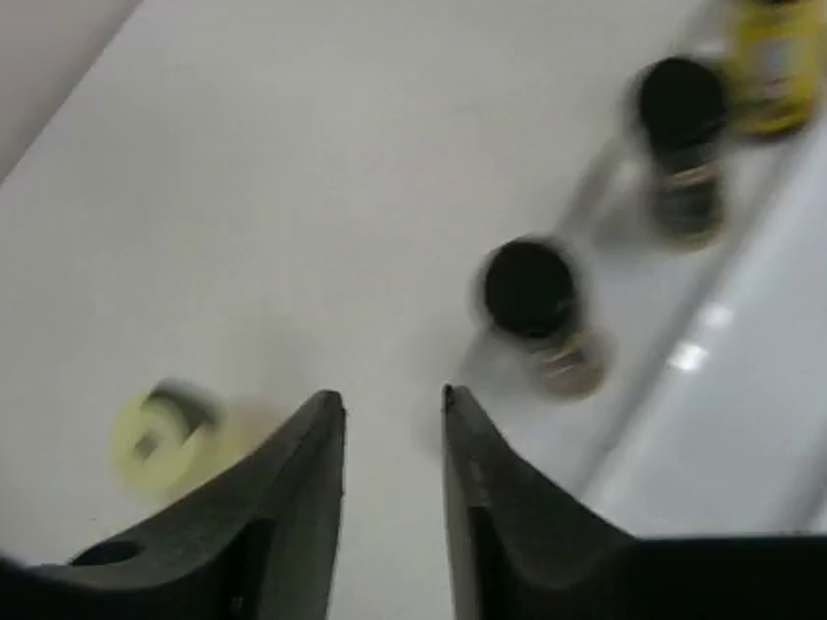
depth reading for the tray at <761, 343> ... 35.3 cm
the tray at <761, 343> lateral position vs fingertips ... right: 16.2 cm
